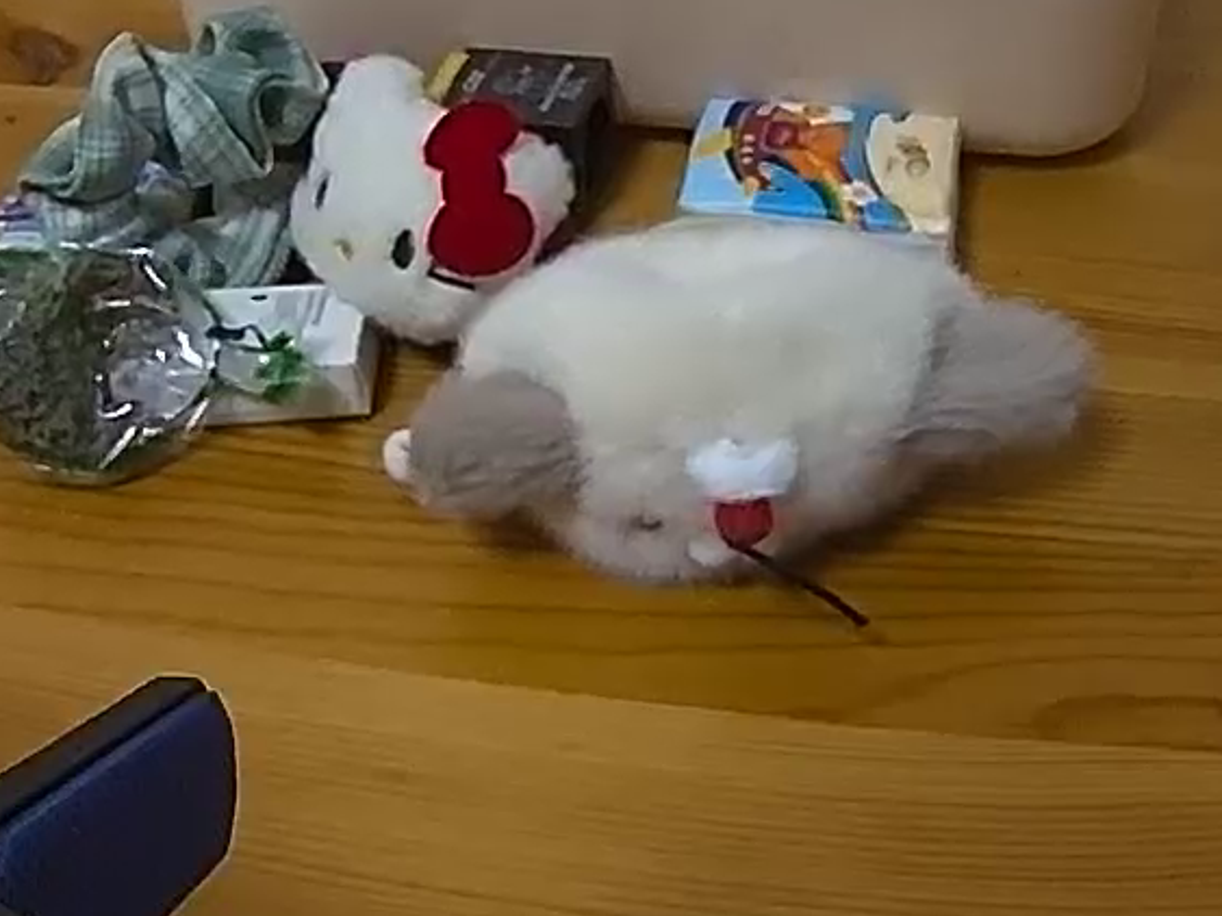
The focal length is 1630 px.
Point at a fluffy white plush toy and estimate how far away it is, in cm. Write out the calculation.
Pixel: (419, 198)
Endpoints: (365, 311), (478, 101)
Size in the image = √((478 − 365)² + (311 − 101)²) = 238 px
Real size ≈ 5.2 cm
Distance from the camera = focal length × real size / size in the image = 1630 × 5.2 / 238 = 35.6 cm
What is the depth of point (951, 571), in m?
0.321
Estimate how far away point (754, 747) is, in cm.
28.8
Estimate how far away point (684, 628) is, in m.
0.310
